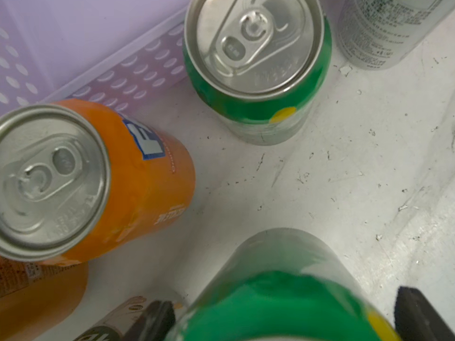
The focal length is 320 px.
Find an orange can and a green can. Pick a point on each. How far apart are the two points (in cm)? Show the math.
Orange can: pixel (78, 180), depth: about 11.5 cm
Green can: pixel (256, 29), depth: about 12.1 cm
Offset in the image plane: about 8.4 cm
Depth offset = 12.1 - 11.5 = 0.6 cm
Straight-line distance = sqrt(offset in the image plane^2 + depth offset^2) = sqrt(8.4^2 + 0.6^2) = 8.4 cm
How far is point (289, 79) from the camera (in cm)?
11.9
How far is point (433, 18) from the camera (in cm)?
15.5
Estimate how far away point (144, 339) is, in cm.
6.7
